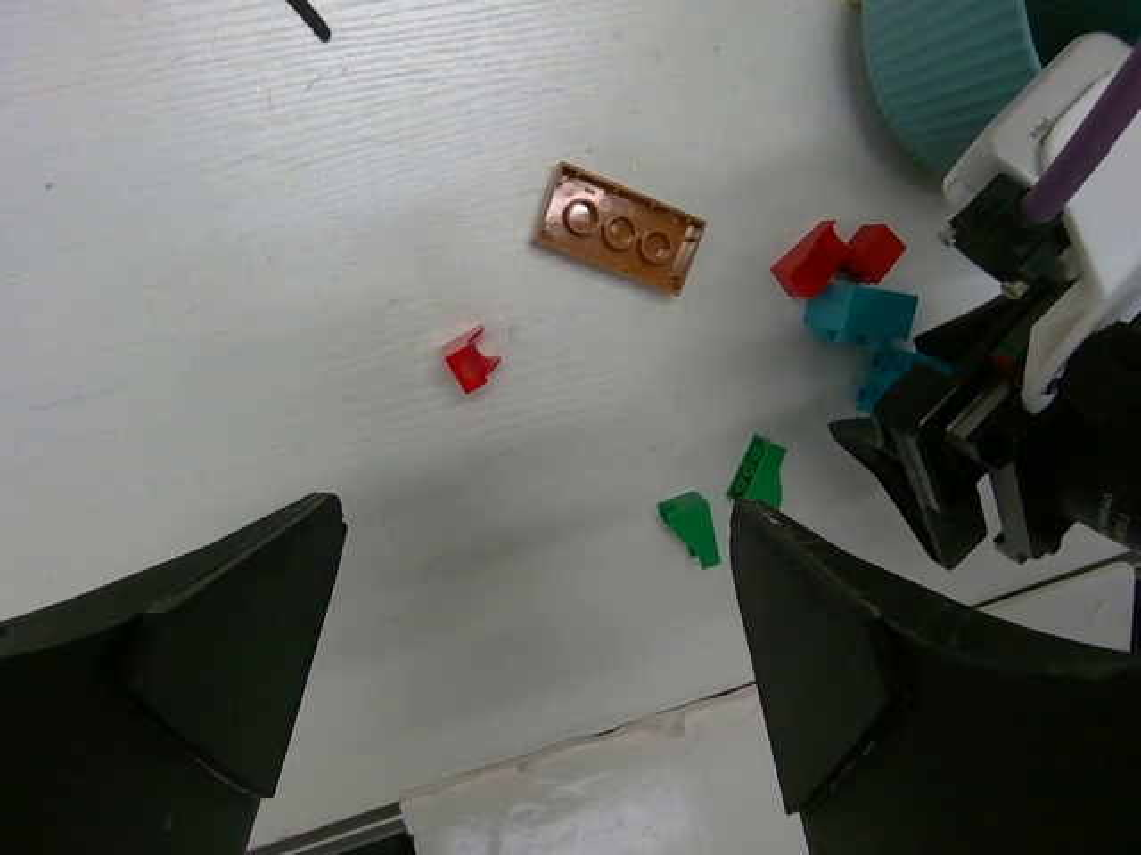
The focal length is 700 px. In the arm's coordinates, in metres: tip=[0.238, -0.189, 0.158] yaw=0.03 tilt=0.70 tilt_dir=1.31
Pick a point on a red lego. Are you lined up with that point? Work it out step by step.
Red lego: at (466, 360)
Where the gripper would land if lowered vertically: (463, 397)
Gap right in the picture ~ -0.001 m
Gap up in the picture ~ 0.018 m
Picture right, in the arm's axes = (cos(yaw), sin(yaw)) = (cos(0.03), sin(0.03)) = (1.000, 0.030)
Picture up, in the arm's axes = (-sin(yaw), cos(yaw)) = (-0.030, 1.000)
Move = gap right * picture right + gap up * picture up = -0.001 * (1.000, 0.030) + 0.018 * (-0.030, 1.000) = (-0.002, 0.018) m
New position = tip + move = (0.238, -0.189) + (-0.002, 0.018) = (0.236, -0.171) m
Distance to move = sqrt((-0.002)**2 + 0.018**2) = 0.018 m
Lined up (within 0.02 m)? 0.018 < 0.02, so yes
